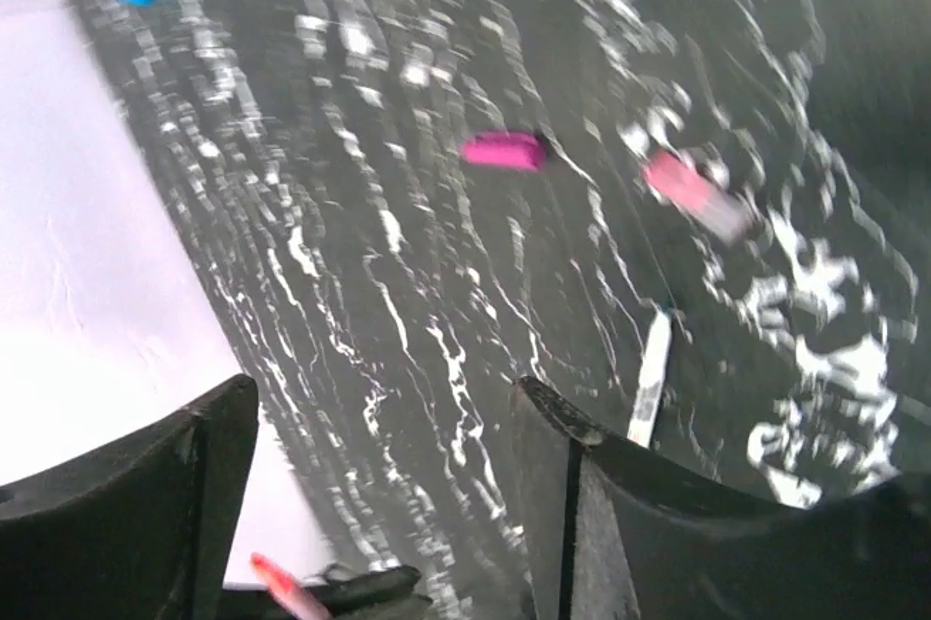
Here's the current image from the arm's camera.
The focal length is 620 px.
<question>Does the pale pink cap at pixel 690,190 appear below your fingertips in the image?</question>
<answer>No.</answer>
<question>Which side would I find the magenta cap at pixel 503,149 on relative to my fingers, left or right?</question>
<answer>Looks like right.</answer>
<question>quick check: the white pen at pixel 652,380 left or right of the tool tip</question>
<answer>That's right.</answer>
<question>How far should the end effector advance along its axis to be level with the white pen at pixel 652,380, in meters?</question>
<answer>Still 0.070 m.</answer>
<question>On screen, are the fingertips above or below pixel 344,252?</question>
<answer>In the shot, the fingertips are below pixel 344,252.</answer>
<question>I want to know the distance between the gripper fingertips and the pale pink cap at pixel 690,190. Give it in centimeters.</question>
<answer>I'd put it at 15.0 cm.</answer>
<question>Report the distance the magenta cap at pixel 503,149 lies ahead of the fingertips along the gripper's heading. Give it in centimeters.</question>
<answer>About 15.4 cm along the axis.</answer>
